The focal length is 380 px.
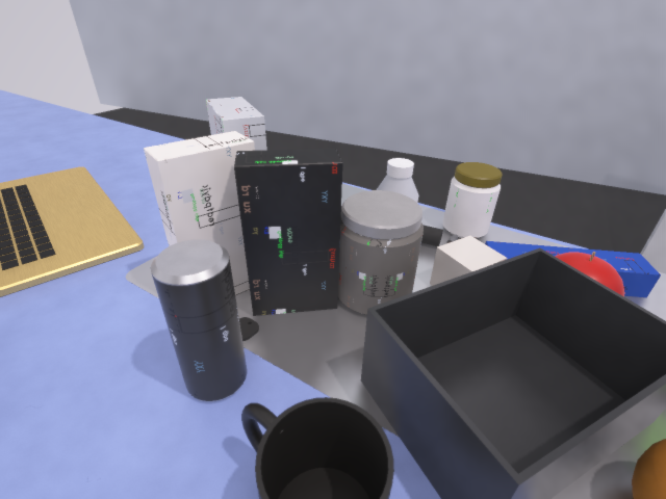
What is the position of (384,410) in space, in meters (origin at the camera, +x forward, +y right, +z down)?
(0.314, 0.042, 0.132)

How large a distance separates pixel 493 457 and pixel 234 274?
30.3 centimetres

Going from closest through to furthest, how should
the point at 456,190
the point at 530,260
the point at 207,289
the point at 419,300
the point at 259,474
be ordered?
1. the point at 259,474
2. the point at 207,289
3. the point at 419,300
4. the point at 530,260
5. the point at 456,190

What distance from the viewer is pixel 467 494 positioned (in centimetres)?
23.4

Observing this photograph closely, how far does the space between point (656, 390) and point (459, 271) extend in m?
0.20

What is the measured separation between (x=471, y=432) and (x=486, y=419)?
0.11 m

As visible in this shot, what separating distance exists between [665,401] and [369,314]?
23.0cm

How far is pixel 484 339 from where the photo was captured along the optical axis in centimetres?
38.5

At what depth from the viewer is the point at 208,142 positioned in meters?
0.35

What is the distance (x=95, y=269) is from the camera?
1.551 ft

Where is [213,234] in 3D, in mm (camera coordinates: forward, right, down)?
(381, -119, -15)

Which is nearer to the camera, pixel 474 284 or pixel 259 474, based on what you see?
pixel 259 474

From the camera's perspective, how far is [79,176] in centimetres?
67.6

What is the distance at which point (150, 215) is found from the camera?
1.931 ft

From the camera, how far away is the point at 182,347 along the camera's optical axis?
0.29 metres

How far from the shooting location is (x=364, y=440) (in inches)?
9.38

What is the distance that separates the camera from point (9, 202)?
58.8cm

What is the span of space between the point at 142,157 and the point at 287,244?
58.2 cm

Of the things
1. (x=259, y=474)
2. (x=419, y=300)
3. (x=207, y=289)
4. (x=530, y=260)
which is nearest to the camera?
(x=259, y=474)

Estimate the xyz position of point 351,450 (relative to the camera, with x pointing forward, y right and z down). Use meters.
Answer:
(0.256, 0.012, 0.135)

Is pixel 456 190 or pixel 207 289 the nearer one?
pixel 207 289

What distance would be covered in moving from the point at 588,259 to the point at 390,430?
261 mm
